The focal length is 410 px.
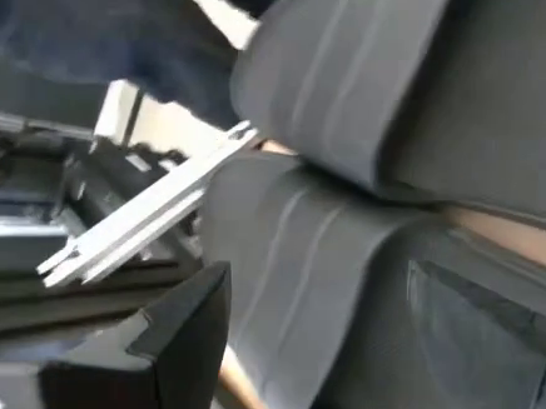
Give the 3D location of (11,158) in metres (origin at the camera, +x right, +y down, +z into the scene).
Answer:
(-0.242, -0.043, 0.375)

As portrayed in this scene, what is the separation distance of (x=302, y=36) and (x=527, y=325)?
16.5 cm

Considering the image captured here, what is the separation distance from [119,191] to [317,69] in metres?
0.251

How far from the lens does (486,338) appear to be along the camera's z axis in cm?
7.1

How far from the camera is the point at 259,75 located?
0.729 ft

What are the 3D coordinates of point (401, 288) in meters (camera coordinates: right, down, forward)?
(0.056, 0.037, 0.176)

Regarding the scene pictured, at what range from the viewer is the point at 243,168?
23.3cm

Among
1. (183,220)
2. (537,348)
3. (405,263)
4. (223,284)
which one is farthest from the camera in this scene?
(183,220)

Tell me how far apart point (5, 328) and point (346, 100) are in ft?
0.586

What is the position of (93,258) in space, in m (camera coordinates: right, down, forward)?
(-0.097, 0.029, 0.218)

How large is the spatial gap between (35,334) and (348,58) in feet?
0.617

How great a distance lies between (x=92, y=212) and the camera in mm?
396

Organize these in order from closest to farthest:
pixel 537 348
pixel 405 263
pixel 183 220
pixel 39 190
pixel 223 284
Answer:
1. pixel 537 348
2. pixel 223 284
3. pixel 405 263
4. pixel 183 220
5. pixel 39 190

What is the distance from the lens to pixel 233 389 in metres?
0.246

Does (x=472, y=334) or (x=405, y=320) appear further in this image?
(x=405, y=320)

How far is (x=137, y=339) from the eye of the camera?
0.063m

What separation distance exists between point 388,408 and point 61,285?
0.173 meters

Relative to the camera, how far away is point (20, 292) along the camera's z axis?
19.6 cm

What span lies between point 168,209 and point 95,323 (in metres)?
0.072

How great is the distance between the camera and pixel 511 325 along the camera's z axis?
6.7cm

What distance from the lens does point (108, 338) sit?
0.065m

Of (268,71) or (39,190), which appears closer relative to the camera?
(268,71)
